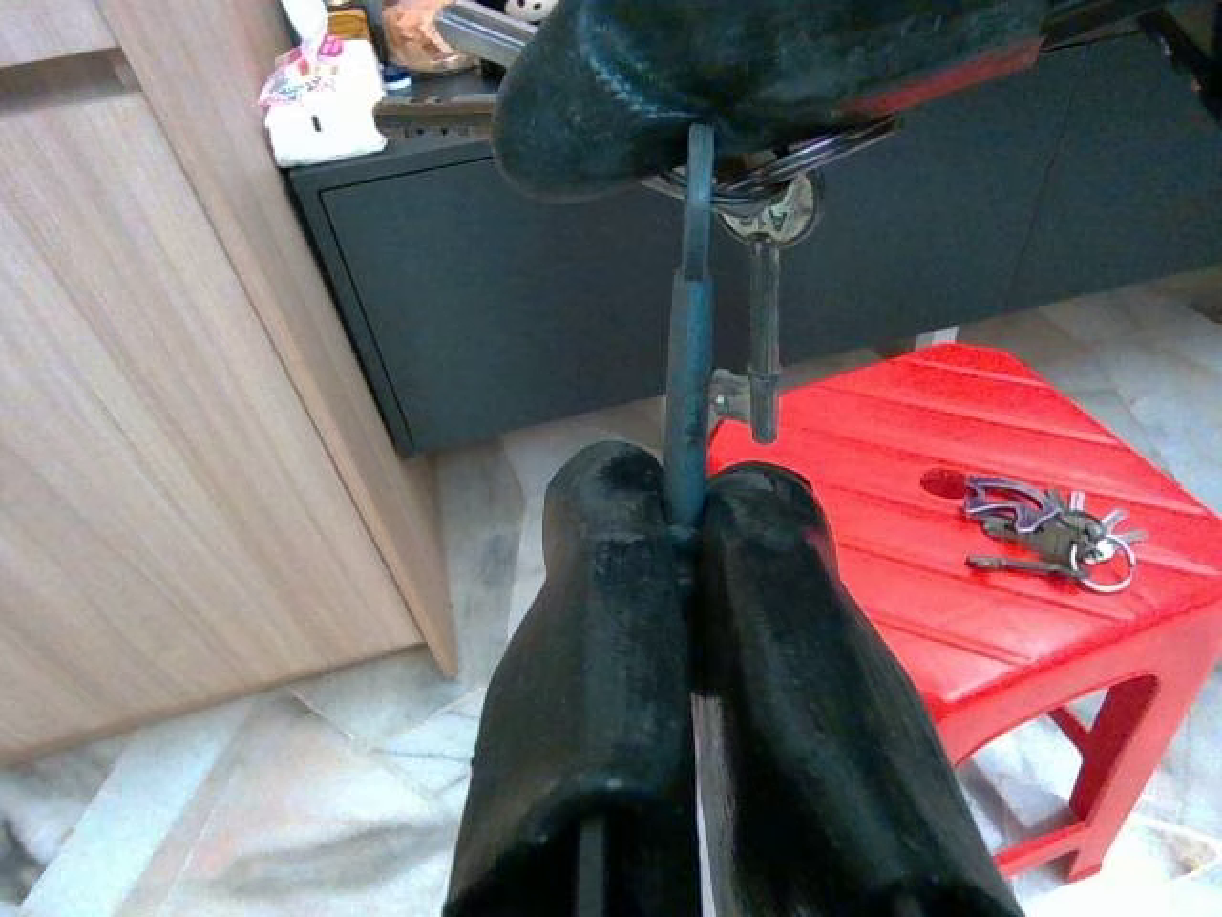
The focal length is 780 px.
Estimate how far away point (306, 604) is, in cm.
79.1
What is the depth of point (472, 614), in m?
1.012
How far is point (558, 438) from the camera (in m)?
1.239
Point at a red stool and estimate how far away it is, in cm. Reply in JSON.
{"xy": [999, 648], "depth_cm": 42.2}
